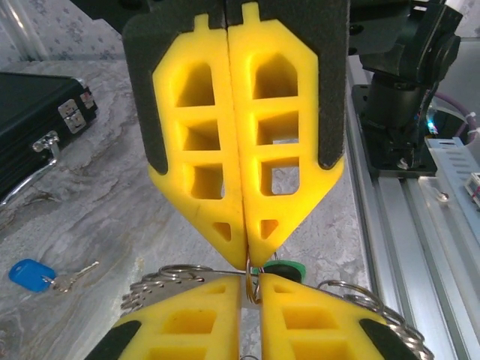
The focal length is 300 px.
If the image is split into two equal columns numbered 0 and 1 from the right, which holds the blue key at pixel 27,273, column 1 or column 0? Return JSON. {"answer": "column 1"}
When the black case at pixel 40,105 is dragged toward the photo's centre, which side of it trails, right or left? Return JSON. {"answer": "left"}
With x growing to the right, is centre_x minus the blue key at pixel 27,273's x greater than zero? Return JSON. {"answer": "yes"}
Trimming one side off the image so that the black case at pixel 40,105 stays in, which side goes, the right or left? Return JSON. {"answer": "right"}
